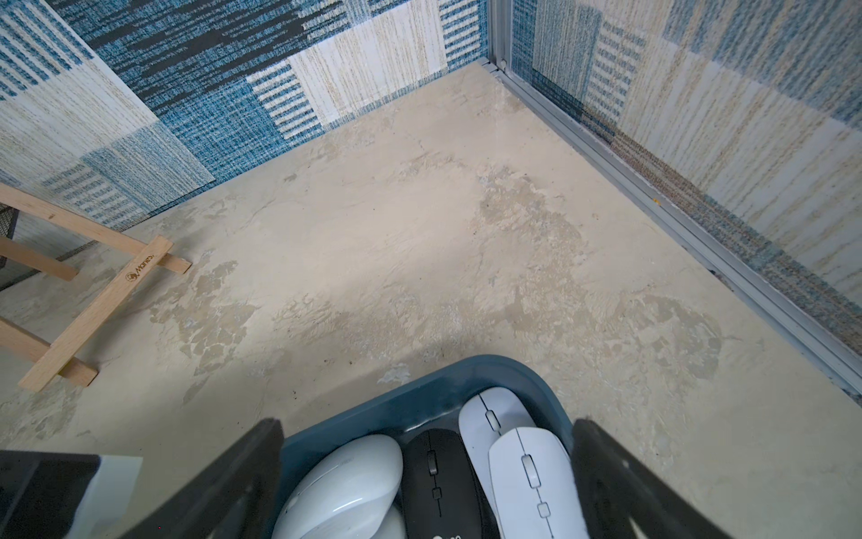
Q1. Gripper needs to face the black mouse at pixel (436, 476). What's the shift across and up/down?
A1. 0.3 inches to the right; 5.9 inches down

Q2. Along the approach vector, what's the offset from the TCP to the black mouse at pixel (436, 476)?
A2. 3.1 inches

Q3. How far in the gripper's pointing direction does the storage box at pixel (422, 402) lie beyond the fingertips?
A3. 4.5 inches

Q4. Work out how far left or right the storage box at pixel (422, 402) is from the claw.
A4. 0.2 inches to the left

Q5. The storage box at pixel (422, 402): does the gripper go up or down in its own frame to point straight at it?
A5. down

